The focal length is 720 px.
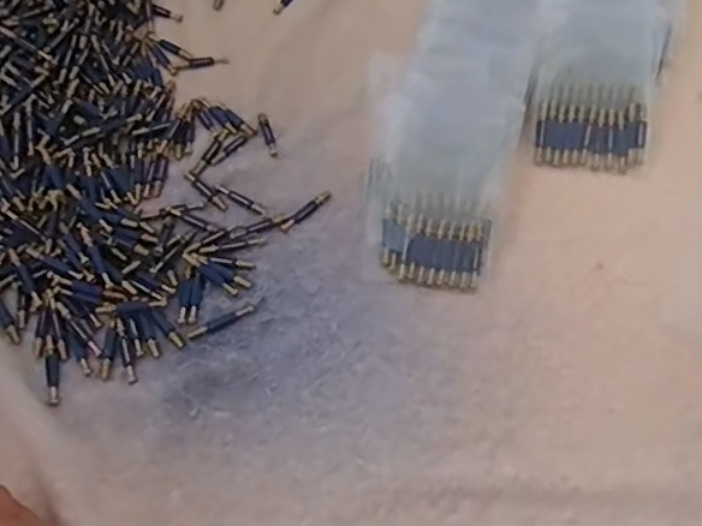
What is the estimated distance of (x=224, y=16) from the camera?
53.6cm

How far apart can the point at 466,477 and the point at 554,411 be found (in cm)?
6.2

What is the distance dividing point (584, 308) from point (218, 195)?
23.7 cm

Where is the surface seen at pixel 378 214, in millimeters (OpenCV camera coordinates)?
(16, -31, 447)

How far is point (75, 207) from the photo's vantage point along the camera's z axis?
445mm

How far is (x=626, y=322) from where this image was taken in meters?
0.432

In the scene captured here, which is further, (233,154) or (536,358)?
(233,154)

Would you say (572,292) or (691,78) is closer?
(572,292)

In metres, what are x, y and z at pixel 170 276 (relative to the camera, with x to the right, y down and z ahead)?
(-0.110, 0.008, 0.437)

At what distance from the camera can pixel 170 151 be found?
18.75 inches

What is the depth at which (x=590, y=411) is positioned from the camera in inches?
16.19

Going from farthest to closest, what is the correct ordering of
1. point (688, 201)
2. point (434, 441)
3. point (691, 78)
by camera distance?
1. point (691, 78)
2. point (688, 201)
3. point (434, 441)

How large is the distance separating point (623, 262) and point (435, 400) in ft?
0.476

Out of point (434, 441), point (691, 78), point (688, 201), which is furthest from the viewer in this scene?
point (691, 78)

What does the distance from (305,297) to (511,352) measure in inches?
4.84

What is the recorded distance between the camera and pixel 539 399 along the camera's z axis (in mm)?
413

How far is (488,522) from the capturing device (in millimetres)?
385

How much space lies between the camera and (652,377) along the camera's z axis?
1.376ft

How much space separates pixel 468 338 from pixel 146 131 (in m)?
0.251

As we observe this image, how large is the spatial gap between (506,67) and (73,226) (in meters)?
0.291

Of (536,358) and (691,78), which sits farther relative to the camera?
(691,78)

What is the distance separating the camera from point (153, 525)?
0.383m

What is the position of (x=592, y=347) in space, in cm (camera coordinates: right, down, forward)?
(13.7, 4.7, 42.6)
